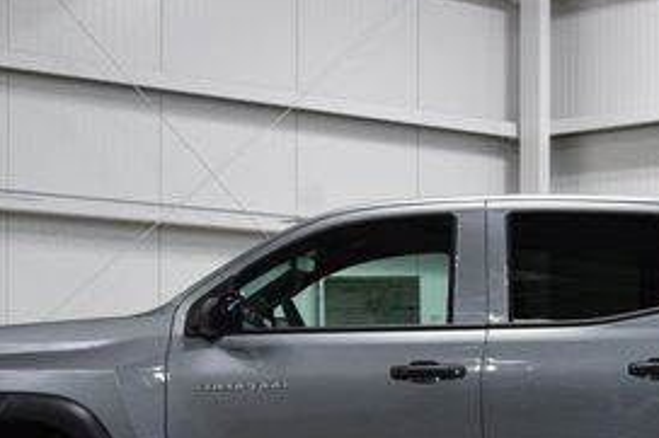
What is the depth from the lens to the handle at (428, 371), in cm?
716.5
